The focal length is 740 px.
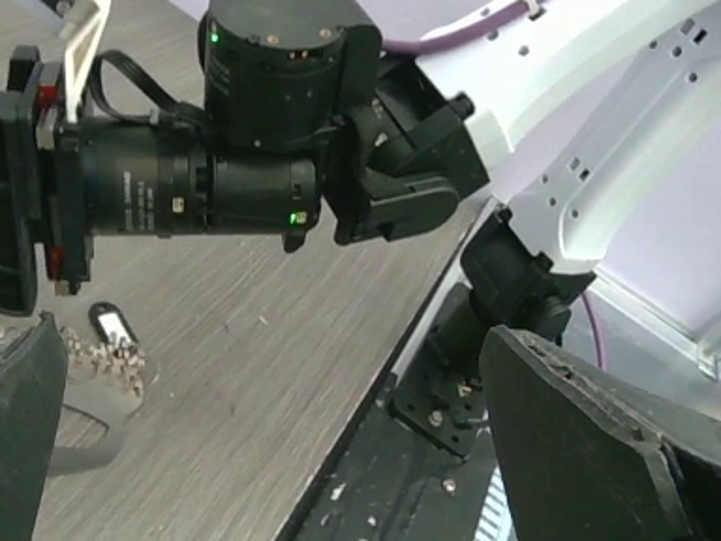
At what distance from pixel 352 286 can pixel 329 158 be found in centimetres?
31.6

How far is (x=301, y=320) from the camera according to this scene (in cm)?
58.7

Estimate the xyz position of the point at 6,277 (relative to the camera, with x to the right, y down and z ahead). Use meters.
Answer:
(-0.160, 0.003, 0.319)

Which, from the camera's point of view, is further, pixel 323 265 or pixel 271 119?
pixel 323 265

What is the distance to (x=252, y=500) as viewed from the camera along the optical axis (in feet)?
1.48

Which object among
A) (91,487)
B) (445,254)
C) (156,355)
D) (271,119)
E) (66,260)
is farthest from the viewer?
(445,254)

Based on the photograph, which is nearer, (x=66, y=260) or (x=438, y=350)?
(x=66, y=260)

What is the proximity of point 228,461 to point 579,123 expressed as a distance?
55.3 cm

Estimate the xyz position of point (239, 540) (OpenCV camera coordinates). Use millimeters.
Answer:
(-71, 157, 428)

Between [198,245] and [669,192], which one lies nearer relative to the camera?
[198,245]

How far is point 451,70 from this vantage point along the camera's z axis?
1.183 ft

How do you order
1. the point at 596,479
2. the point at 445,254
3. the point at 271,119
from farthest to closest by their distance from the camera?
1. the point at 445,254
2. the point at 271,119
3. the point at 596,479

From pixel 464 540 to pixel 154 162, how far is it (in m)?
0.34

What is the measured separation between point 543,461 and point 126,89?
66.1 cm

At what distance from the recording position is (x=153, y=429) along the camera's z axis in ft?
1.48

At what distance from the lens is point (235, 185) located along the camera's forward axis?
32.0cm

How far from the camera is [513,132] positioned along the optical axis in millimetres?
370

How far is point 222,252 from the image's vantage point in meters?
0.60

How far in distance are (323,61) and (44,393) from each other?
186mm

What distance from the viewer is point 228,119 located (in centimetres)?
29.7

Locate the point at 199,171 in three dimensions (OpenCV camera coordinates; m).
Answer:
(-0.071, -0.043, 0.318)

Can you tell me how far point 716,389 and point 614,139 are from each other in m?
0.47

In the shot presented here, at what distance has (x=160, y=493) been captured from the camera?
1.391 feet
